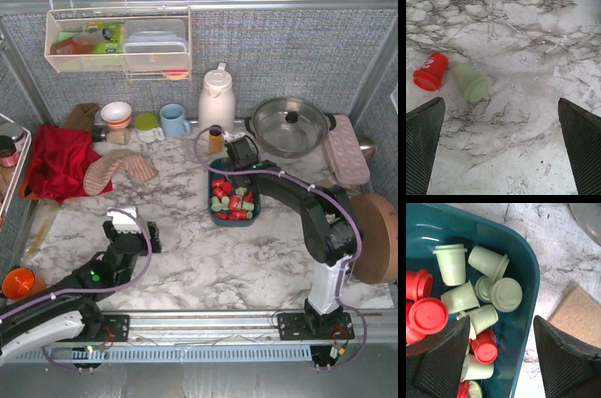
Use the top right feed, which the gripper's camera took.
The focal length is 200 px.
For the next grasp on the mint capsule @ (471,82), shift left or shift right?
left
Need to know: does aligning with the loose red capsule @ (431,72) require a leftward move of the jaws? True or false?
true
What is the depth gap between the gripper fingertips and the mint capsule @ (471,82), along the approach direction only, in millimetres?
~62 millimetres
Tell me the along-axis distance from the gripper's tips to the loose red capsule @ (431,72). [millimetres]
~73 millimetres
